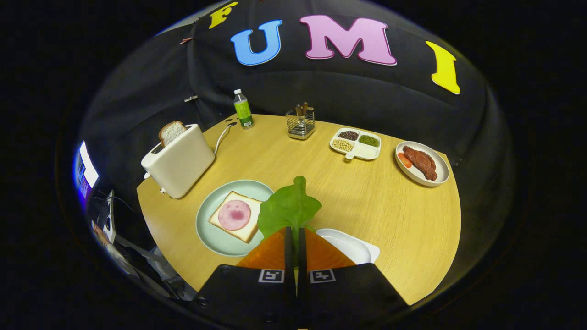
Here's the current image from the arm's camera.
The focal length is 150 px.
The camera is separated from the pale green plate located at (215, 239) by 250 mm.
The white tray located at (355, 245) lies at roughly 220 mm from the camera.
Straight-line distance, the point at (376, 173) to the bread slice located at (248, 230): 344 mm.
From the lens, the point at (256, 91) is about 685 mm away.
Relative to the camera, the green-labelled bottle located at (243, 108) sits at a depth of 568 mm.
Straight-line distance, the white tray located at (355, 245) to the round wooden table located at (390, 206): 136 mm.
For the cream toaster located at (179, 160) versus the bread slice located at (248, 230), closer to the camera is the bread slice.
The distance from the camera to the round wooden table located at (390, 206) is 282 mm.
